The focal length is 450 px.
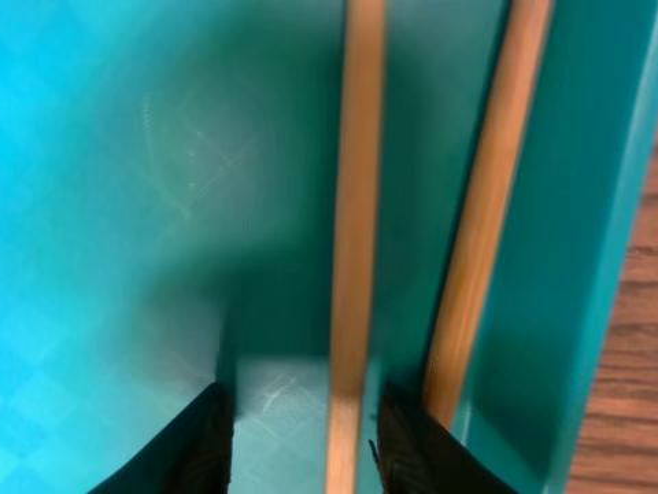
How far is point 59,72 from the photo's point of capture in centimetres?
7.6

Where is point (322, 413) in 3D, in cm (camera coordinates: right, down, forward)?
(-0.1, 3.8, 10.1)

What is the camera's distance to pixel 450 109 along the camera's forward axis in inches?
3.18

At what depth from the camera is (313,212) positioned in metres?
0.085

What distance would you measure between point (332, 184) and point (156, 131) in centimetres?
3.4

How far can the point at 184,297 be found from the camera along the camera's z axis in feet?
0.295

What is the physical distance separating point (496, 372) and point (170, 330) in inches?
2.66

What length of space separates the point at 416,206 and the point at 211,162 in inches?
1.55

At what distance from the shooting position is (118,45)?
7.5 centimetres

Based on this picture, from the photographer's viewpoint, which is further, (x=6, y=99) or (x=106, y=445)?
(x=106, y=445)

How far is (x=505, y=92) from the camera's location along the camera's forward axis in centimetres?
7.7

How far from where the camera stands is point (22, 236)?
3.36 inches

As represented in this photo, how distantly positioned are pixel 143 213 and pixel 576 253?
77mm

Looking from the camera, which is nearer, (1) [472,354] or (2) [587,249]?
(2) [587,249]

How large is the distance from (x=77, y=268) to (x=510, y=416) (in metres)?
0.092

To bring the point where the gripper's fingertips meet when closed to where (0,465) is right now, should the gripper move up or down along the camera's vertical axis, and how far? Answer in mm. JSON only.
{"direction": "down", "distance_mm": 20}

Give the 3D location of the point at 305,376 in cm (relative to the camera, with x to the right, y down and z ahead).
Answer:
(-0.5, 2.8, 9.6)

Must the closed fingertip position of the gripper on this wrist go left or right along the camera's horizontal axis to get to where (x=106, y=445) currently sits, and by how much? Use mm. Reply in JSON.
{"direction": "left", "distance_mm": 48}

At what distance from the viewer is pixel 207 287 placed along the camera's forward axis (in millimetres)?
89

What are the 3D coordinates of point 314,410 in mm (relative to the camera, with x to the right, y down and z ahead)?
(-3, 37, 100)

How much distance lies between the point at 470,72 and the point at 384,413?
2.61 inches

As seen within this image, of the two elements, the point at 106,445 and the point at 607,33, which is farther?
the point at 106,445

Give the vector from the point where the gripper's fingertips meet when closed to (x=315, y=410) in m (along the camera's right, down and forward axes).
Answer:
(0.003, 0.002, 0.005)

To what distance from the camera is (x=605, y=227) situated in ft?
0.228

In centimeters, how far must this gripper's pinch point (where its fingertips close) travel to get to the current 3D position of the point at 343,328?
2.2
